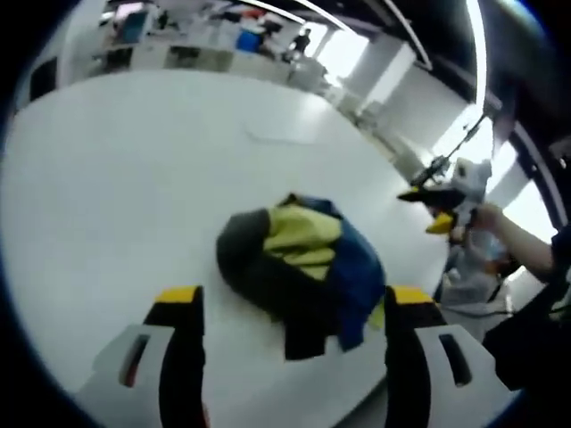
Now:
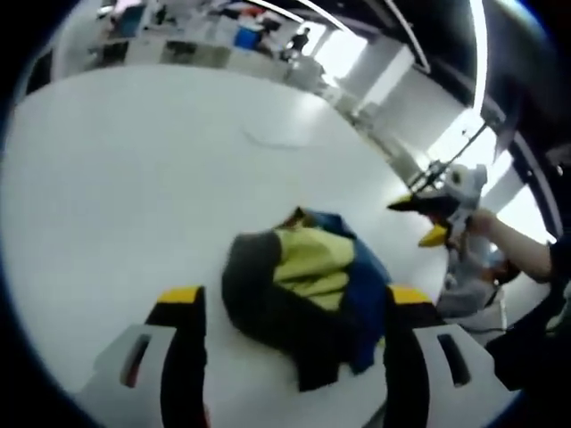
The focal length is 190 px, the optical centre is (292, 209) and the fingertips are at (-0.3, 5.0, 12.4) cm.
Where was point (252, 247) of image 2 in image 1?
[244, 222]
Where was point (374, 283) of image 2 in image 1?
[361, 260]
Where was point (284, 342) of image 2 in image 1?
[273, 308]
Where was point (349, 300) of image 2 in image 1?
[335, 273]
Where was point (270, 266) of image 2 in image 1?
[261, 237]
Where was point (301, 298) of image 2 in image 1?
[289, 267]
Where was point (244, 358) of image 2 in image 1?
[235, 319]
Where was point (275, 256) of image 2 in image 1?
[264, 228]
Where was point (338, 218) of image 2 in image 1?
[328, 202]
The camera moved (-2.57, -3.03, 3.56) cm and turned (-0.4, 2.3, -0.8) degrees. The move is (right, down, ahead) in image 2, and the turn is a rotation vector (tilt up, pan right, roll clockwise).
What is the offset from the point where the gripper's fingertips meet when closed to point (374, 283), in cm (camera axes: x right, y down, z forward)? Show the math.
In image 1: (361, 260)
Lens distortion: too large to triangulate
Depth ≈ 24.5 cm
Right of the camera ≈ 11.9 cm
Down from the camera ≈ 10.8 cm
From the fingertips = (right, down, depth) - fingertips = (11.9, 10.8, 24.5) - (-0.3, 5.0, 12.4) = (12.2, 5.8, 12.1) cm
Is that point where the fingertips would close? no
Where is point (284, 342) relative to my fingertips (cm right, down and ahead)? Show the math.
In image 1: (273, 308)
Lens distortion: too large to triangulate
Depth ≈ 15.5 cm
Right of the camera ≈ -0.9 cm
Down from the camera ≈ 13.3 cm
From the fingertips = (right, down, depth) - fingertips = (-0.9, 13.3, 15.5) - (-0.3, 5.0, 12.4) = (-0.6, 8.3, 3.1) cm
Is that point where the fingertips would close? no
